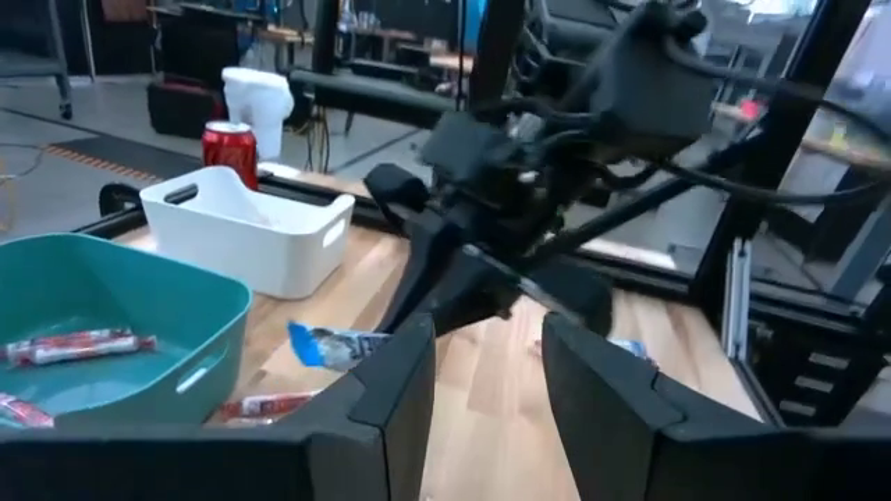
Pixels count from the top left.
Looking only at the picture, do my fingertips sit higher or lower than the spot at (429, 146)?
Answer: lower
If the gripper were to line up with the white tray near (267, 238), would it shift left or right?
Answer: left
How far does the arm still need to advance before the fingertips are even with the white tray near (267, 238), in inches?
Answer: 12.4
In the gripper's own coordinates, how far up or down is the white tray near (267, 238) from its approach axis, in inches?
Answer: 3.1 down
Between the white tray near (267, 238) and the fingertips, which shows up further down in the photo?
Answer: the fingertips
